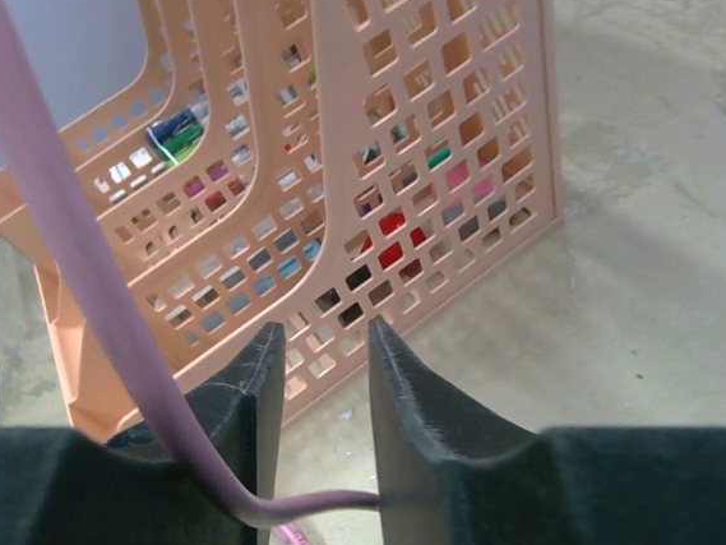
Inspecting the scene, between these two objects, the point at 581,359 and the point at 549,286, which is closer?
the point at 581,359

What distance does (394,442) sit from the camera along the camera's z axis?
0.085m

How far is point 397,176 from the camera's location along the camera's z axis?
0.927 feet

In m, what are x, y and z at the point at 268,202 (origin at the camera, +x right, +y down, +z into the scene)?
(-0.057, -0.042, 0.328)

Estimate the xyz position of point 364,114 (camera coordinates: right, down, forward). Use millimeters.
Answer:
(0, -66, 230)

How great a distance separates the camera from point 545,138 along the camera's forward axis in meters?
0.304

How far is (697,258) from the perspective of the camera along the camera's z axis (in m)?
0.315

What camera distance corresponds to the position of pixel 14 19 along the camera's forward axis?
0.518m

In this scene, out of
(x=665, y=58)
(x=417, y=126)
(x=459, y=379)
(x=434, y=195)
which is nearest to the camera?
(x=417, y=126)

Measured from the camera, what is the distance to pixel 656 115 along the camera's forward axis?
0.391 meters

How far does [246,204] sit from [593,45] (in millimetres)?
324

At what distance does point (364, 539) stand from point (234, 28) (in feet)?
1.001

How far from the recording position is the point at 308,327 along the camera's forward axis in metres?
0.287

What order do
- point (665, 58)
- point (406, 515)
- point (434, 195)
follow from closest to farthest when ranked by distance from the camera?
point (406, 515), point (434, 195), point (665, 58)

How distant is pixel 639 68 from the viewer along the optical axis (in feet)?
1.396

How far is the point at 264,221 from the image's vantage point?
340 millimetres

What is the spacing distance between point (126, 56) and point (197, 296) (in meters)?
0.381

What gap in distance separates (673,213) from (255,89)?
0.252m

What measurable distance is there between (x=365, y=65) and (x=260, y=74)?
85 mm

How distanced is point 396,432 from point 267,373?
0.105 ft

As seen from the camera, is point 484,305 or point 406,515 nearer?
point 406,515

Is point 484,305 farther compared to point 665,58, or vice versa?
point 665,58

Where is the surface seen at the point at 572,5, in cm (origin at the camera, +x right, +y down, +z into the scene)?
(18.6, -23.9, 50.5)
